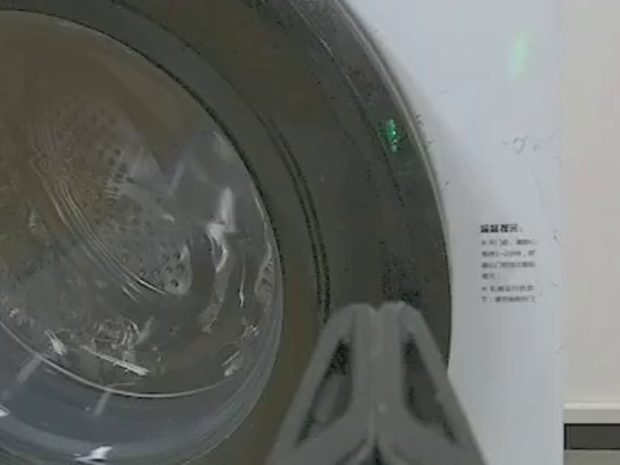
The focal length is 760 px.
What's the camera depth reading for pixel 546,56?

36.9 cm

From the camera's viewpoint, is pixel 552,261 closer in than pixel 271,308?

Yep

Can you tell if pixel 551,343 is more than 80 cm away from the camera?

Nope

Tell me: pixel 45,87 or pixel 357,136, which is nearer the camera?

Pixel 357,136

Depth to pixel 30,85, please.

47.0 cm

